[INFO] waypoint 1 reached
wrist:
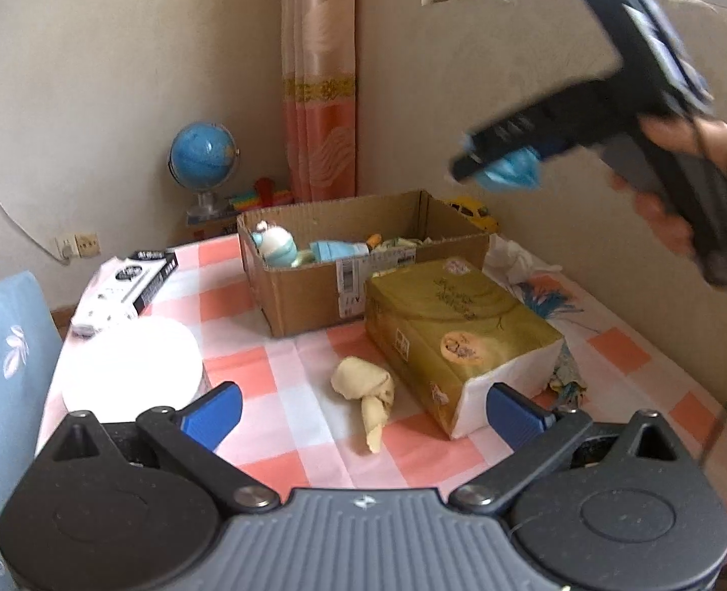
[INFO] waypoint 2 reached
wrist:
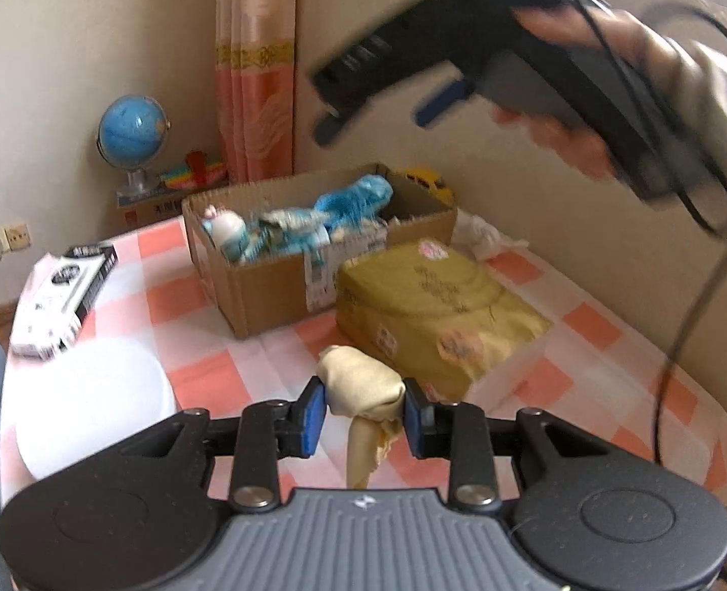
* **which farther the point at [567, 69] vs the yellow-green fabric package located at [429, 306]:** The yellow-green fabric package located at [429, 306]
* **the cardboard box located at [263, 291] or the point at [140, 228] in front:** The cardboard box located at [263, 291]
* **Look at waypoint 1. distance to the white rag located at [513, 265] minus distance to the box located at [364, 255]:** 8cm
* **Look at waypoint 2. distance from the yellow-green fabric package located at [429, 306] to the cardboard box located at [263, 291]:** 12cm
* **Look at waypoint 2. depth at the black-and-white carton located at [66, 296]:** 27cm
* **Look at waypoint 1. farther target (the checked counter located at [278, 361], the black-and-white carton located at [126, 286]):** The black-and-white carton
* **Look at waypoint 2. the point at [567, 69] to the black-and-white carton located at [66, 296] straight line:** 41cm
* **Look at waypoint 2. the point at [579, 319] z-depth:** 33cm
